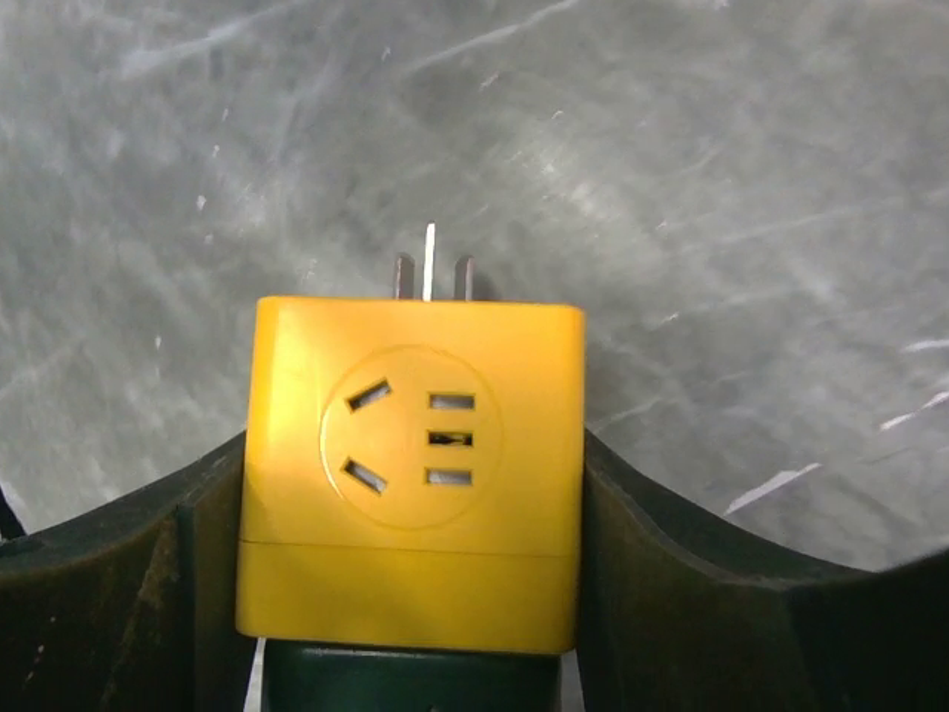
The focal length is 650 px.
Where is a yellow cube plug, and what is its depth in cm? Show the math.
Position in the image: (412, 500)
Opposite edges: (404, 645), (421, 301)
Apparent size = √((421 - 404)² + (645 - 301)²) = 344 px
True size ≈ 5.7 cm
Depth = focal length × true size / apparent size = 650 × 5.7 / 344 = 10.8 cm
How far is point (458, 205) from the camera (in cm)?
17.1
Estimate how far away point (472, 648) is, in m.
0.10
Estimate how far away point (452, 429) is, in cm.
10.9
